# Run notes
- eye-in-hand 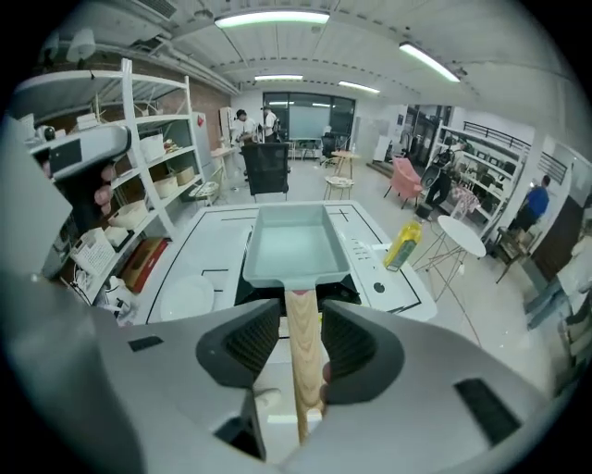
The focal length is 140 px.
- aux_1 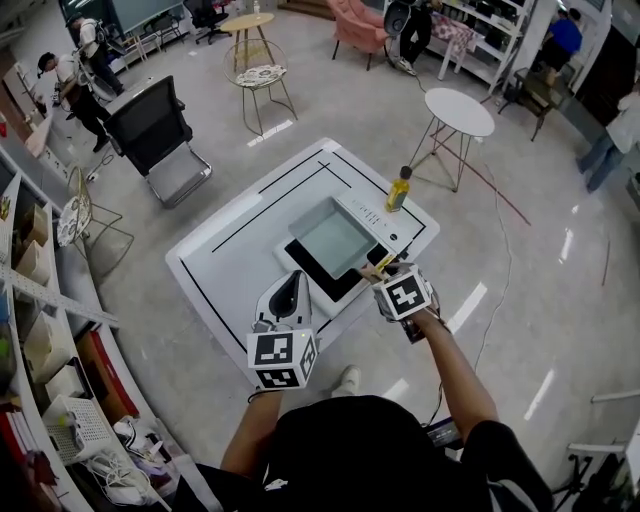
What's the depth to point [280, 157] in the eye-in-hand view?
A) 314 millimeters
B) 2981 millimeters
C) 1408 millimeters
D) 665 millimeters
C
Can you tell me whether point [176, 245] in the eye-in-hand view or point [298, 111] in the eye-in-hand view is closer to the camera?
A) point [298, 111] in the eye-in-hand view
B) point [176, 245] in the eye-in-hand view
B
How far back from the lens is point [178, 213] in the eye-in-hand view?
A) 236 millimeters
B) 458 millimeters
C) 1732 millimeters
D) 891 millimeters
C
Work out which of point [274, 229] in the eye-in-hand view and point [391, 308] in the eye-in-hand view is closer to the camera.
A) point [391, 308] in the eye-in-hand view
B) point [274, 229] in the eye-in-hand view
A
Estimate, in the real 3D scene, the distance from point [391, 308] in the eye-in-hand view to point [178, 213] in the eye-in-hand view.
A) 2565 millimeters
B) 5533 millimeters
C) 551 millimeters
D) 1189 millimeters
A
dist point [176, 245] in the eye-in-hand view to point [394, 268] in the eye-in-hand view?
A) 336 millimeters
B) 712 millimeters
B
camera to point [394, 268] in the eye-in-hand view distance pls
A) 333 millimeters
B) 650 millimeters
A
